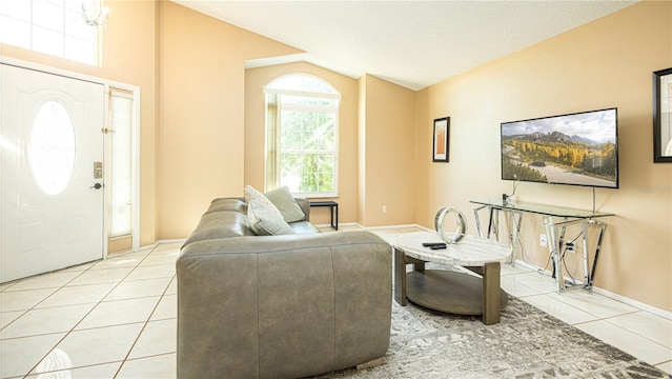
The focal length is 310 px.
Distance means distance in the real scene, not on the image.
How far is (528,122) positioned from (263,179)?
386cm

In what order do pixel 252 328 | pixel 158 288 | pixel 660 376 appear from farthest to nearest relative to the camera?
pixel 158 288, pixel 660 376, pixel 252 328

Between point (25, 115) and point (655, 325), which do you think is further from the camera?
point (25, 115)

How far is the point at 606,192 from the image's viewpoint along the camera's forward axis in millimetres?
2735

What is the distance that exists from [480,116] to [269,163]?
10.9ft

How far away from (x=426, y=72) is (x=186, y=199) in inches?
160

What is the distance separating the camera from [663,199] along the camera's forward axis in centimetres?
237

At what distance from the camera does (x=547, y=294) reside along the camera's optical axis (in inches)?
108

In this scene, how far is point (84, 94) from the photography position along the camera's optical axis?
3392mm

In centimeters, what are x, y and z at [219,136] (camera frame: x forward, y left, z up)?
(454, 173, 79)

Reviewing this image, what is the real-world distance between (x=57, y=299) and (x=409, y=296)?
2.91 metres

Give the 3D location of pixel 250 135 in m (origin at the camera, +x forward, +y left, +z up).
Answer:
(5.10, 1.42, 0.90)

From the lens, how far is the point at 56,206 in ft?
10.5

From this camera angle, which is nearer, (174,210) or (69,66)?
(69,66)

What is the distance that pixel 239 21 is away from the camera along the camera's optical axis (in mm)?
4447

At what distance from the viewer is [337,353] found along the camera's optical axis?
5.08 ft

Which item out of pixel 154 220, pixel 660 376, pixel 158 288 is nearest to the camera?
pixel 660 376

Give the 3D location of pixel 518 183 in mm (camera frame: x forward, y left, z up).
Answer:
(3611, -2158, 67)

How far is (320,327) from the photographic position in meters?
1.50

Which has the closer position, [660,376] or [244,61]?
[660,376]

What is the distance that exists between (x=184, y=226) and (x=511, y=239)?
437 centimetres

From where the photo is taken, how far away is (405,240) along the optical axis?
2.63 meters

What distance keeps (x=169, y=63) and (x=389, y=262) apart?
426cm
